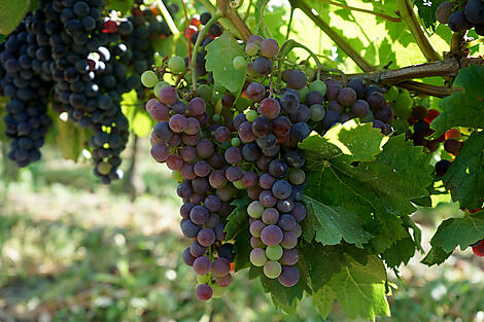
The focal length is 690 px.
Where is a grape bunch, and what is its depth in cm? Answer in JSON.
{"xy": [197, 182], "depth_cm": 53.6}
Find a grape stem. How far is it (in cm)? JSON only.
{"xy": [198, 46], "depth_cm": 55.9}
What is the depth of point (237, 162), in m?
0.514
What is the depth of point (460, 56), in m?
0.539
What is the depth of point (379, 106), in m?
0.549
